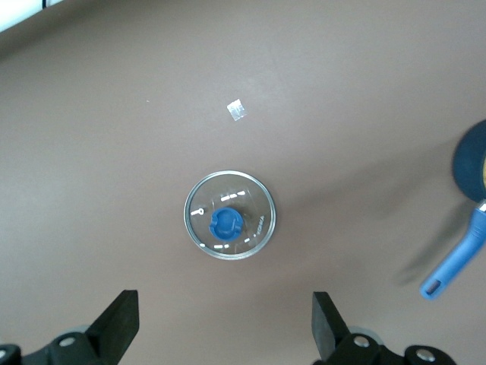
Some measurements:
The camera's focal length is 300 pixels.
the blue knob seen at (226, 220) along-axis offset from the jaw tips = 34 cm
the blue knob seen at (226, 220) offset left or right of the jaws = left by 2 cm
